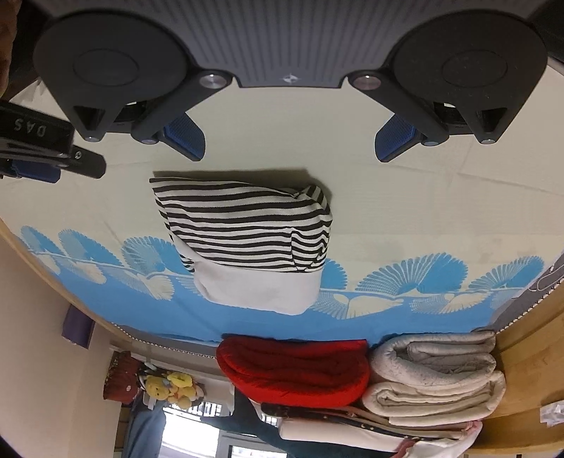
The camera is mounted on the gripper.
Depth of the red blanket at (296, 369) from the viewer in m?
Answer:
approximately 0.810 metres
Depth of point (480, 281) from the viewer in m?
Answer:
approximately 0.506 metres
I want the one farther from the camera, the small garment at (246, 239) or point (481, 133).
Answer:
the small garment at (246, 239)
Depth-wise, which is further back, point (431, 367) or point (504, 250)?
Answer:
point (431, 367)
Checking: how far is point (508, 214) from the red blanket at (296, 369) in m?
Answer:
approximately 0.795 metres
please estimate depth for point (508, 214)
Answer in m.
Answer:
approximately 0.344 metres
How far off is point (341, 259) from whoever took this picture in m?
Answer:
approximately 0.481 metres
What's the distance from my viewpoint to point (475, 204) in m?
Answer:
approximately 0.341 metres
